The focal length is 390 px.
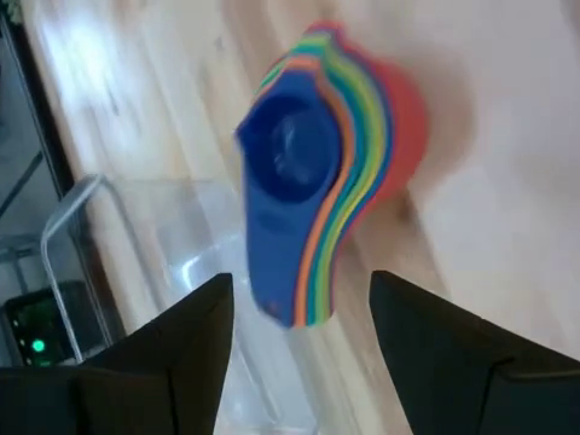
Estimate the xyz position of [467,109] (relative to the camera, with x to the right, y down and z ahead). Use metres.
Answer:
(0.085, -0.052, 0.195)

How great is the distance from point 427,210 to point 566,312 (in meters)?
0.077

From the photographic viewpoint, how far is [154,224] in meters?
0.383

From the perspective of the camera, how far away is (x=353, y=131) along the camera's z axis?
16.4 cm

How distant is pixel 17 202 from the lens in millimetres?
3129

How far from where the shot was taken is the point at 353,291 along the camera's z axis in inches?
10.03

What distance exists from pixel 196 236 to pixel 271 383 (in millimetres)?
141

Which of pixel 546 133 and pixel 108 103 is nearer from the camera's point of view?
pixel 546 133

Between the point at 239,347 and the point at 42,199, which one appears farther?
the point at 42,199

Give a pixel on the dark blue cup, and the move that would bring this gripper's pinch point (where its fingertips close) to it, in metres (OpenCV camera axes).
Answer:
(290, 149), offset (-0.003, -0.052, 0.075)

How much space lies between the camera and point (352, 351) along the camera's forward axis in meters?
0.265

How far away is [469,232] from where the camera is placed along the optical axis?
0.673ft

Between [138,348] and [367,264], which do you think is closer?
[138,348]

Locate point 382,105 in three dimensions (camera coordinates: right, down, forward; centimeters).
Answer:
(3.7, -4.6, 16.3)

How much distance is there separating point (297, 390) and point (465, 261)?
0.558 feet

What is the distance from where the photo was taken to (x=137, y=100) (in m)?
0.362

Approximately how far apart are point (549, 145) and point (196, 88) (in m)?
0.239

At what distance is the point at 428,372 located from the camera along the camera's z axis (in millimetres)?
76
